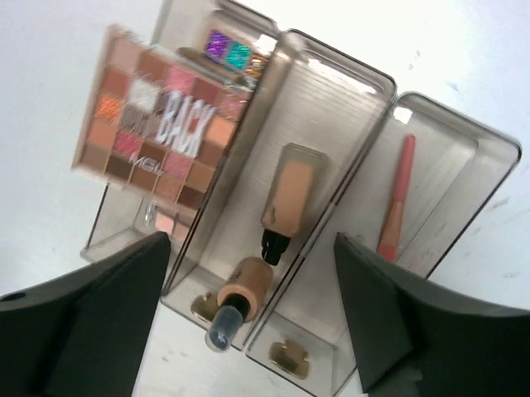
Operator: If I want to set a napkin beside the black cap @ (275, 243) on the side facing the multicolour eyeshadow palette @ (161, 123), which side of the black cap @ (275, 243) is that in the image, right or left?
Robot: Left.
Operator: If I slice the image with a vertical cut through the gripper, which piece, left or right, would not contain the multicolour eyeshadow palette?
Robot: Right.
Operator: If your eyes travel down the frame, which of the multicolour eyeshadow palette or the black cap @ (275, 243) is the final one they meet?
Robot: The black cap.
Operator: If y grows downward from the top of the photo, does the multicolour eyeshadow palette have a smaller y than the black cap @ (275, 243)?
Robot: Yes.
